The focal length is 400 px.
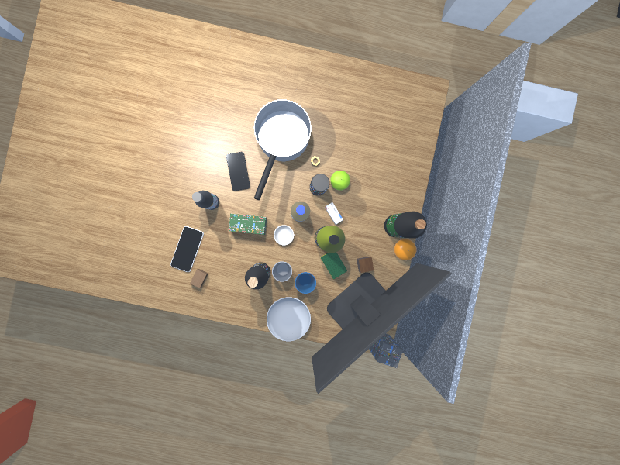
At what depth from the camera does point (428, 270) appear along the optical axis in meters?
1.27

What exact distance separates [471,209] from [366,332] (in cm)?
53.6

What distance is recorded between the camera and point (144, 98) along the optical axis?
1496 mm

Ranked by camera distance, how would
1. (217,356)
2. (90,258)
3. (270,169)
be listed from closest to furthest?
(270,169) → (90,258) → (217,356)

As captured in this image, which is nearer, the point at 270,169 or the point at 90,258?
the point at 270,169

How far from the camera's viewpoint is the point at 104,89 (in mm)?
1490

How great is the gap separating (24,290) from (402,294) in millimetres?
2219

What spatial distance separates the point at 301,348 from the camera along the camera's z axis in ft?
7.84

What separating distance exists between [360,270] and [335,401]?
1.27 metres

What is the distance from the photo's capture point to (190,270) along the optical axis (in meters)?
1.50

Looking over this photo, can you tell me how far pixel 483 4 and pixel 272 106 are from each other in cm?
152.6

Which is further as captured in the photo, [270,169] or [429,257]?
[429,257]

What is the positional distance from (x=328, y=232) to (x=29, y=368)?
214.6cm

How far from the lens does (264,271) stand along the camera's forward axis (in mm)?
1326

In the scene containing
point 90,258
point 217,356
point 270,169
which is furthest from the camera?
point 217,356

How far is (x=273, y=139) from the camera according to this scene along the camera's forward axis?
1.51 m

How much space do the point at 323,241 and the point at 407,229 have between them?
270 millimetres

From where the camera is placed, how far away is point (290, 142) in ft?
4.97

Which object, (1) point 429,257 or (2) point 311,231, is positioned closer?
(2) point 311,231

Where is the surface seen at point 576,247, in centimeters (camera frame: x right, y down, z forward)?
(163.4, 9.2, 245.7)

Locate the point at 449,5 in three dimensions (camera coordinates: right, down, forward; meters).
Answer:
(0.802, -1.311, 2.314)

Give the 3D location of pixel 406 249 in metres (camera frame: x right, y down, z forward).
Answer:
(0.351, 0.063, 1.462)

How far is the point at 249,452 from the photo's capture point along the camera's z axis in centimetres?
238.0
